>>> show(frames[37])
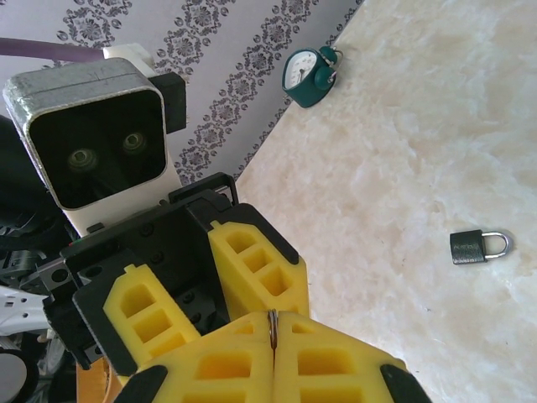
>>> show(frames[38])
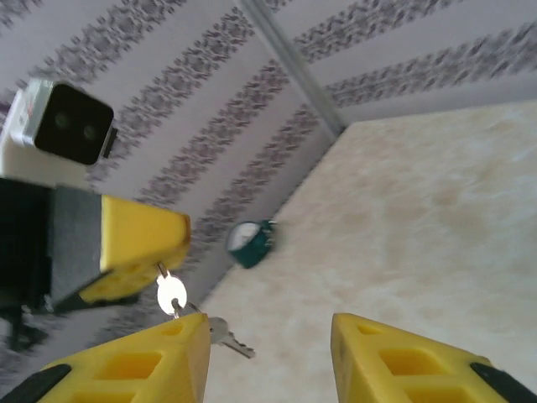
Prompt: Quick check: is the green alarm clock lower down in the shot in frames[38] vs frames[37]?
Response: yes

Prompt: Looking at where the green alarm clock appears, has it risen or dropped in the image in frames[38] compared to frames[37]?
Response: dropped

